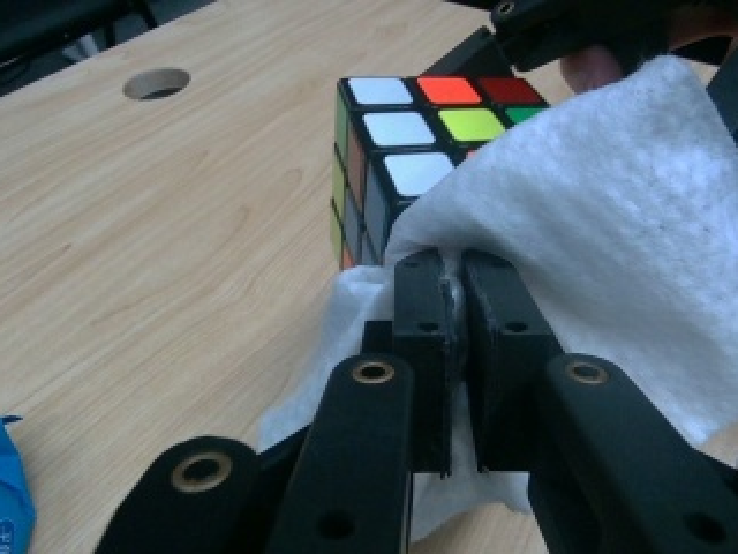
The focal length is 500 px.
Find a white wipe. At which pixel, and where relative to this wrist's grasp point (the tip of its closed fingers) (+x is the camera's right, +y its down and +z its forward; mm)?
(630,255), offset (23, -11, -37)

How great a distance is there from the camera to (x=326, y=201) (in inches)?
11.40

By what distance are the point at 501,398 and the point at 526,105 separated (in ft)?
0.28

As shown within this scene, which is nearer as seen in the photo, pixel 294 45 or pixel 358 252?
pixel 358 252

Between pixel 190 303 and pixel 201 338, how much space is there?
0.075ft

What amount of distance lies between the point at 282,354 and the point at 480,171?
0.523ft

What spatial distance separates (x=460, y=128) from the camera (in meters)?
0.12

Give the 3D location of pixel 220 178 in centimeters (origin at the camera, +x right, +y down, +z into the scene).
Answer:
(-8.9, -5.9, 31.0)

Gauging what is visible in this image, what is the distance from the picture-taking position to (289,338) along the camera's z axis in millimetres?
229

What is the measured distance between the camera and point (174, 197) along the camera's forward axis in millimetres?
301

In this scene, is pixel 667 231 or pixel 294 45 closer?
pixel 667 231

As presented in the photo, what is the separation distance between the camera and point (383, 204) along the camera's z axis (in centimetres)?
9.4

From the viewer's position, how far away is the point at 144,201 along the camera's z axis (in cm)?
30.0

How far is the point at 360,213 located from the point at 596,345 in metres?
0.06

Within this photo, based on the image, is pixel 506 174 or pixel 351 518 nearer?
pixel 351 518

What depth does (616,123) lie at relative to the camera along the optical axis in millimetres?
73

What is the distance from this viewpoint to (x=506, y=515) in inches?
6.76

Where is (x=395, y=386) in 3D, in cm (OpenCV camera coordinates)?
(0.4, 1.5, 6.8)
